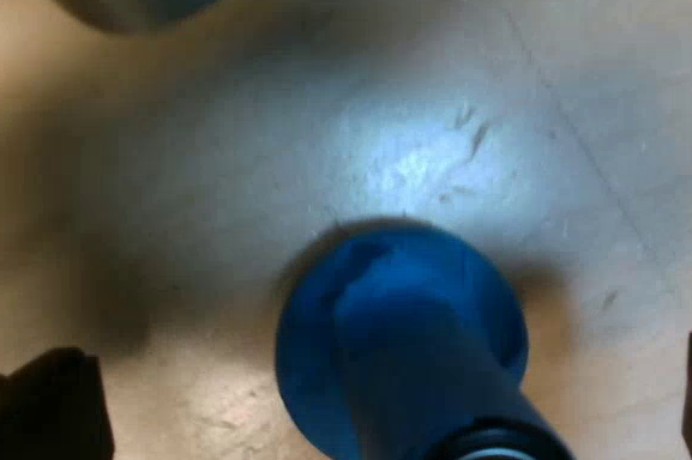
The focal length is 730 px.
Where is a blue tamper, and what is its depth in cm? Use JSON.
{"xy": [401, 357], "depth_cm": 11.3}
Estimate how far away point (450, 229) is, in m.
0.152
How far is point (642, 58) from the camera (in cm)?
15.2
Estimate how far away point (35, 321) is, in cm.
14.2
